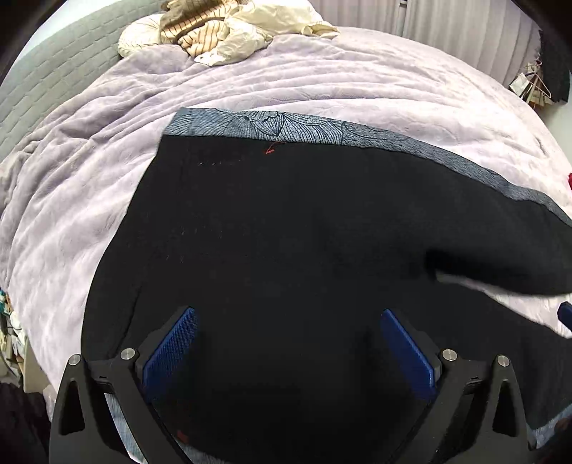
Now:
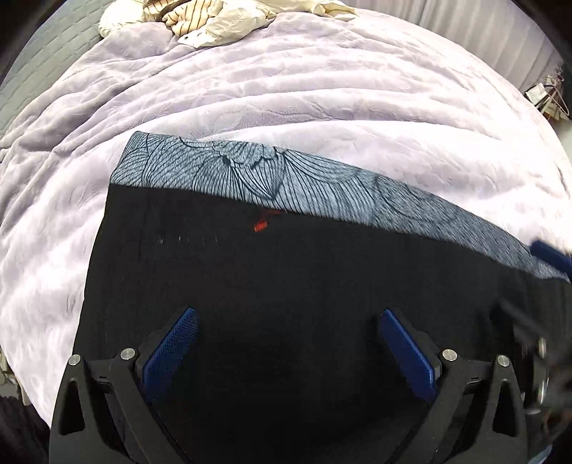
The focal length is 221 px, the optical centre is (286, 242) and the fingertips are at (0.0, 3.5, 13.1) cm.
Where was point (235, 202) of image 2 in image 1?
[252, 140]
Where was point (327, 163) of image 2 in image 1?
[310, 116]
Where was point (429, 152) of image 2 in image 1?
[388, 112]
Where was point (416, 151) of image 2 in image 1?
[377, 112]
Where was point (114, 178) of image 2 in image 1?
[166, 131]
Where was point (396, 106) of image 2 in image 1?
[363, 90]
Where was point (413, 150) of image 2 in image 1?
[374, 111]
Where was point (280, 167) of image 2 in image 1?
[281, 120]
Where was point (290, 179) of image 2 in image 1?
[287, 125]
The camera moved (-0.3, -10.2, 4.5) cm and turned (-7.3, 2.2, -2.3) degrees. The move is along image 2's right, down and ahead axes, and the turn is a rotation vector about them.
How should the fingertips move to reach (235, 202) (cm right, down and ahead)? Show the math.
Same point in image 1: (252, 140)
Lens distortion: too large to triangulate
Estimated depth ≈ 13.8 cm
Right of the camera = (x - centre x) × depth / focal length = (235 - 286) × 13.8 / 221 = -3.2 cm
Down from the camera = (y - centre y) × depth / focal length = (202 - 242) × 13.8 / 221 = -2.5 cm
From the fingertips = (right, down, depth) - fingertips = (-3.2, -2.5, 13.8) - (0.0, 3.5, 13.1) = (-3.2, -6.0, 0.7) cm
If I closed now, would that point be between the fingertips? no
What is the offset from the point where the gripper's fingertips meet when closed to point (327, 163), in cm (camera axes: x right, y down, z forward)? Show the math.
Same point in image 1: (310, 116)
Lens distortion: too large to triangulate
Estimated depth ≈ 14.3 cm
Right of the camera ≈ 2.9 cm
Down from the camera ≈ -5.4 cm
From the fingertips = (right, down, depth) - fingertips = (2.9, -5.4, 14.3) - (0.0, 3.5, 13.1) = (2.9, -8.9, 1.2) cm
If I closed now, would that point be between the fingertips? no
